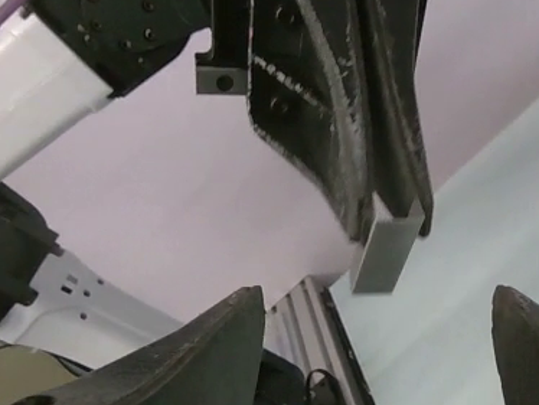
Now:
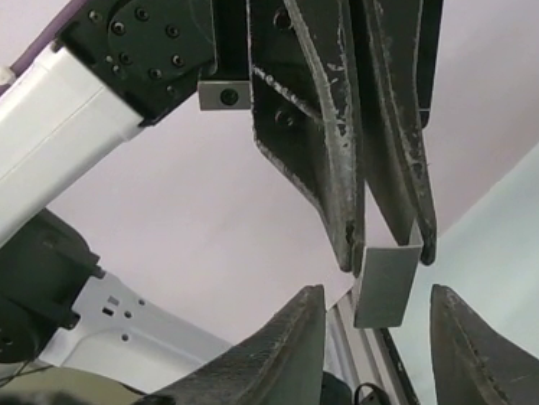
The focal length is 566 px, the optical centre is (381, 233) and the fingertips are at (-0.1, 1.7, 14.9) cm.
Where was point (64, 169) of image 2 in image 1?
[27, 139]
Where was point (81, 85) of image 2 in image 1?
[50, 54]
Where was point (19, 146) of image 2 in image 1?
out of view
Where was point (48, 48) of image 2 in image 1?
[16, 14]
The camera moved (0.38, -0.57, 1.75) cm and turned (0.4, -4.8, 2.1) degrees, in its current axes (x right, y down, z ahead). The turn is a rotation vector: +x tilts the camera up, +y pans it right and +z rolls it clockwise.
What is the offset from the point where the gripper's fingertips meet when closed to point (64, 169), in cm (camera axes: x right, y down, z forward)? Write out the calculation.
In image 1: (27, 139)
Lens distortion: small
Corrected for the turn = (27, 139) rotated by (-0.4, 4.8, -2.1) degrees = (87, 159)
Parallax in x = 87 - 64 = 23 px
Pixels from centre = 87 - 381 = -294 px
Depth = (focal length × move right - pixels from centre × move ahead) / parallax = (566 × 0.38 - (-294) × 1.75) / 23 = (215.08 - (-514.5)) / 23 = 729.58 / 23 = 31.7 cm
Right of the camera ≈ -18.0 cm
Down from the camera ≈ -3.6 cm
From the fingertips = (right, down, depth) - fingertips = (-18.0, -3.6, 31.7) - (-0.1, 1.7, 14.9) = (-17.9, -5.3, 16.8) cm
Between the fingers? no
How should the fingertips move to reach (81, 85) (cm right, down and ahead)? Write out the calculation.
In image 1: (50, 54)
Lens distortion: small
Corrected for the turn = (50, 54) rotated by (-0.4, 4.8, -2.1) degrees = (106, 77)
Parallax in x = 106 - 81 = 25 px
Pixels from centre = 106 - 381 = -275 px
Depth = (focal length × move right - pixels from centre × move ahead) / parallax = (566 × 0.38 - (-275) × 1.75) / 25 = (215.08 - (-481.25)) / 25 = 696.33 / 25 = 27.9 cm
Right of the camera ≈ -15.0 cm
Down from the camera ≈ -7.3 cm
From the fingertips = (right, down, depth) - fingertips = (-15.0, -7.3, 27.9) - (-0.1, 1.7, 14.9) = (-14.9, -9.0, 13.0) cm
Between the fingers? no
